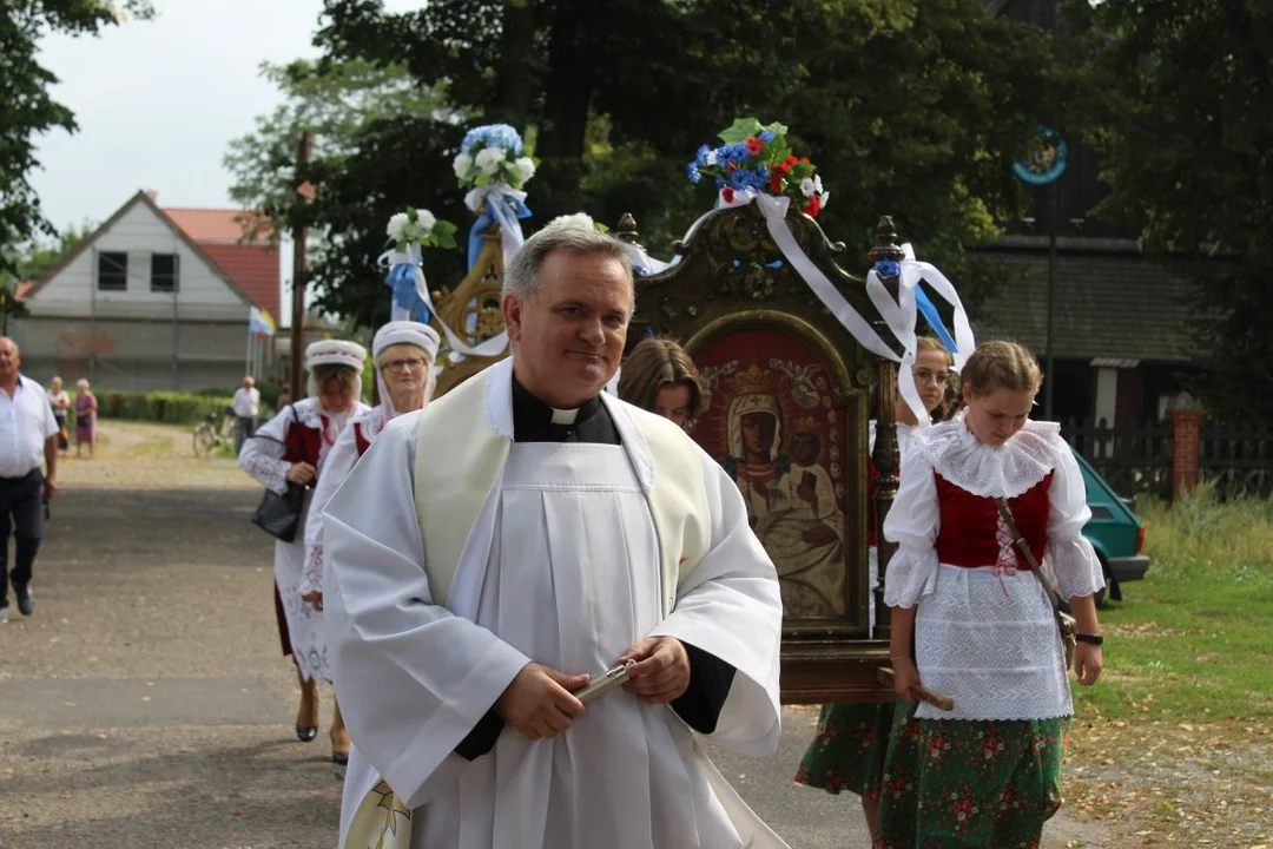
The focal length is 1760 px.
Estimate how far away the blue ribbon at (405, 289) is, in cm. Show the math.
Edge pixels: (403, 262), (413, 321)
Physical size: about 34.0 cm
Size in the image = sqrt((413 - 403)^2 + (321 - 262)^2) = 60 px
Depth = focal length * physical size / size in the image = 1760 * 34.0 / 60 = 997.3 cm
